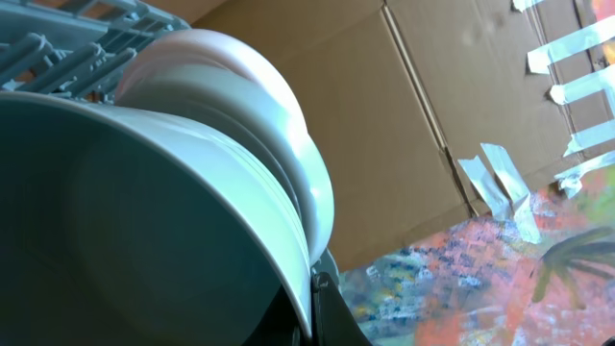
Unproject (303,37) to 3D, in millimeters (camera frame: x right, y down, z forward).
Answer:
(-14, -326, 746)

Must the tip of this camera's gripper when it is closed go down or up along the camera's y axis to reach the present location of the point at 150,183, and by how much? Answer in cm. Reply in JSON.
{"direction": "up", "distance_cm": 3.0}

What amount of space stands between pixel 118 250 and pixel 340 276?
0.859 m

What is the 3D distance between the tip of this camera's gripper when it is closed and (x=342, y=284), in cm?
88.9

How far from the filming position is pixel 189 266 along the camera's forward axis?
12.4 cm

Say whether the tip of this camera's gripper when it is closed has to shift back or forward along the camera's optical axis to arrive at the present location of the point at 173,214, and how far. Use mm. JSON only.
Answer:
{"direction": "forward", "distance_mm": 22}

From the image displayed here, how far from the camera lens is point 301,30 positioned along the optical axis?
74.1 cm

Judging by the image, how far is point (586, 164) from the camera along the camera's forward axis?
79.5 centimetres

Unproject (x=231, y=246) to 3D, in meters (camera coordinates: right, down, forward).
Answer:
(-0.029, 0.027, 0.116)

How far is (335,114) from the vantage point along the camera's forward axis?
2.594 ft

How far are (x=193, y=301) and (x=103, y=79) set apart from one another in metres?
0.262

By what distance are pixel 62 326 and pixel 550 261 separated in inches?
43.17

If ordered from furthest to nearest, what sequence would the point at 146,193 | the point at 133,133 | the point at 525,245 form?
the point at 525,245
the point at 146,193
the point at 133,133

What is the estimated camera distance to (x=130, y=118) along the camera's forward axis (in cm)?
6.5

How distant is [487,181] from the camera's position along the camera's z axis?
816mm

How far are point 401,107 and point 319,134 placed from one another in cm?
21.5

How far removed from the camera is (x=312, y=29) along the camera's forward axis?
0.740 metres

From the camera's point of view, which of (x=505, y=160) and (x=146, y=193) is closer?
(x=146, y=193)

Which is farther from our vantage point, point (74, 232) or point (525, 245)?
point (525, 245)

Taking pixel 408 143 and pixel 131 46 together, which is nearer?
pixel 131 46

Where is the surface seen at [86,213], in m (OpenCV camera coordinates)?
(-0.086, 0.015, 0.119)

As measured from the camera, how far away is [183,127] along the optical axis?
3.35 inches

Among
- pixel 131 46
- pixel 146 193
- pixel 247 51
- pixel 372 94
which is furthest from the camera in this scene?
pixel 372 94

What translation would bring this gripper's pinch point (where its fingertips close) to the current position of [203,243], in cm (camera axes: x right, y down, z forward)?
(-4.0, -0.7, 2.4)

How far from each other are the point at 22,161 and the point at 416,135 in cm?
79.1

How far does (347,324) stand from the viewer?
0.062m

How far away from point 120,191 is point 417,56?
77.1 cm
